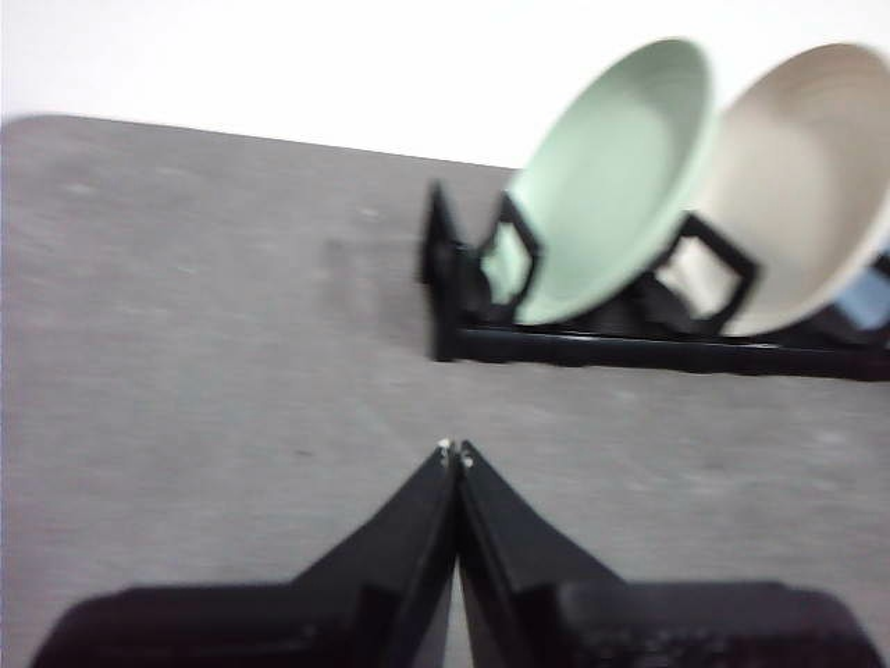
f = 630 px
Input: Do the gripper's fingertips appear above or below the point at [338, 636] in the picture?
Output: above
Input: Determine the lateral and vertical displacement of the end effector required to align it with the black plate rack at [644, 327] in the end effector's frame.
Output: 13.8 cm right and 8.4 cm down
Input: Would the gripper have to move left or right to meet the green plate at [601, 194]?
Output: right
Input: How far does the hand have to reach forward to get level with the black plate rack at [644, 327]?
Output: approximately 31.8 cm
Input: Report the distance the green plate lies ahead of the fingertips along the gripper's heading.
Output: approximately 31.6 cm
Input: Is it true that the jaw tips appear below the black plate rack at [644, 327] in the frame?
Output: yes
